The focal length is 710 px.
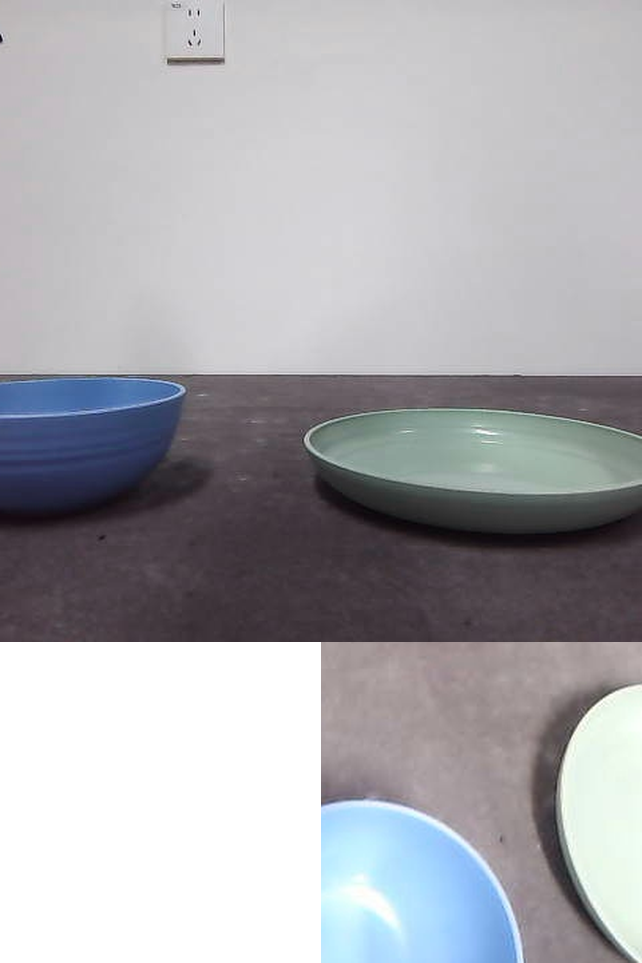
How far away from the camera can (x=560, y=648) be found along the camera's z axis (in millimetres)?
481

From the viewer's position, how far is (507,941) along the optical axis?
0.33 meters

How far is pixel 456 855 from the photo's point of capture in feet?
1.09

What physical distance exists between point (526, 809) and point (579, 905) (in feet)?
0.21

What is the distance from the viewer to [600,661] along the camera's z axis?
496 mm

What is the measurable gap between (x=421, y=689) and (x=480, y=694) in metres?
0.04

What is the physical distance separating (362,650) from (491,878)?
0.526ft

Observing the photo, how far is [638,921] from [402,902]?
0.15m

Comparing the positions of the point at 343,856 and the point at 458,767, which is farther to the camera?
the point at 458,767

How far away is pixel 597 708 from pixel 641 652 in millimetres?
102

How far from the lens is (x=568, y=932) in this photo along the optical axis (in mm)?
409

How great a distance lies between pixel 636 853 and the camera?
17.42 inches

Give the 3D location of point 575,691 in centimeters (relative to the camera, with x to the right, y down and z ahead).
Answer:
(6.1, -7.3, 47.4)

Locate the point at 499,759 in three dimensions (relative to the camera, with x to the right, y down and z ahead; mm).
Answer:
(11, -26, 426)

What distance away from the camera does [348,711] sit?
0.39 m

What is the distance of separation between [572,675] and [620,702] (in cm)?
3.9

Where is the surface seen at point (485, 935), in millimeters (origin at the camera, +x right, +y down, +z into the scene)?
(2, 63, 335)

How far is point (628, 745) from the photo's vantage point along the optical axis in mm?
475

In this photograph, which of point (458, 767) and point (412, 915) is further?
point (458, 767)

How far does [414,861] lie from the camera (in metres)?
0.34
